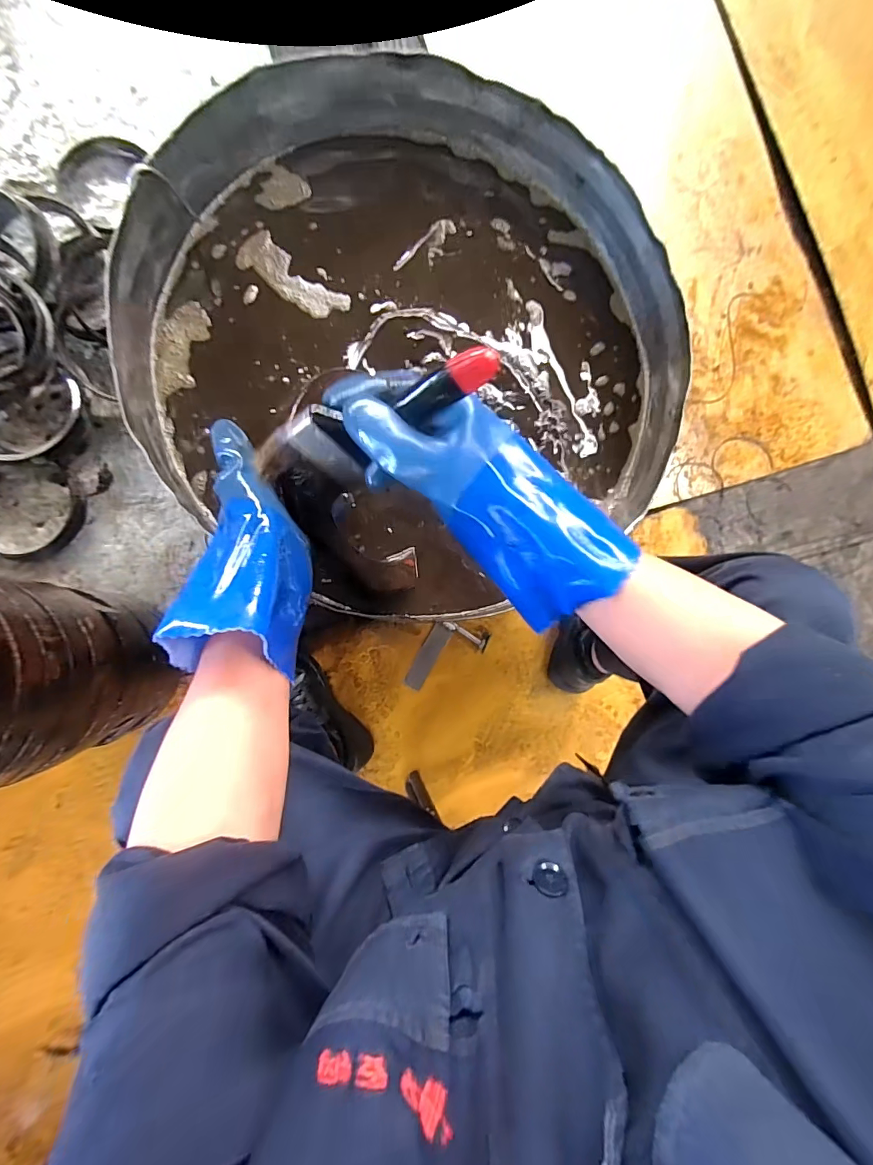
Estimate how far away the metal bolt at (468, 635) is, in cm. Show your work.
Opposite edges: (444, 622), (485, 649)
Real size ≈ 8.8 cm
Size in pixels = √((485 − 444)² + (649 − 622)²) = 49 px
Focal length ≈ 470 px
Distance = focal length × real size ÷ size in pixels = 470 × 8.8 ÷ 49 = 84.4 cm
